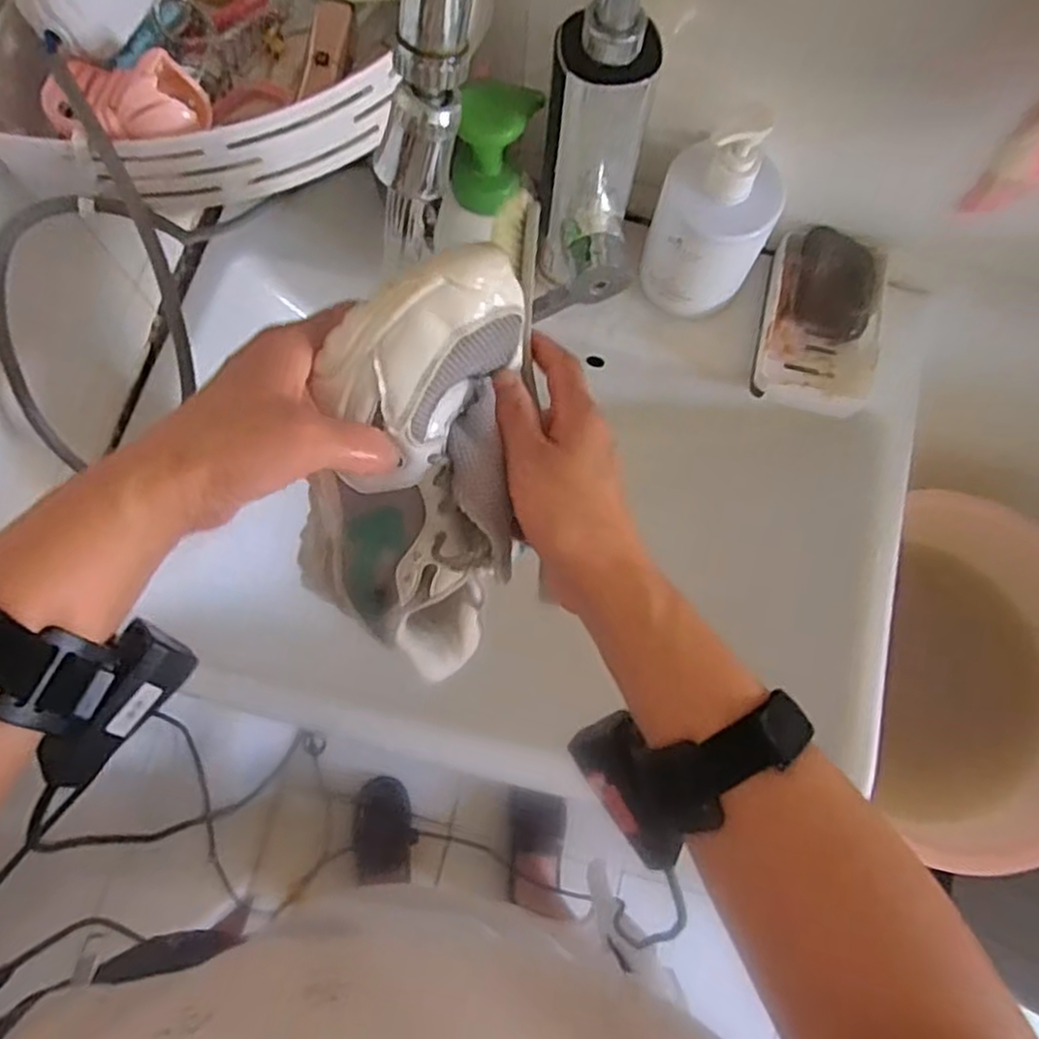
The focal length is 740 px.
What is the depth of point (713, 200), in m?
0.484
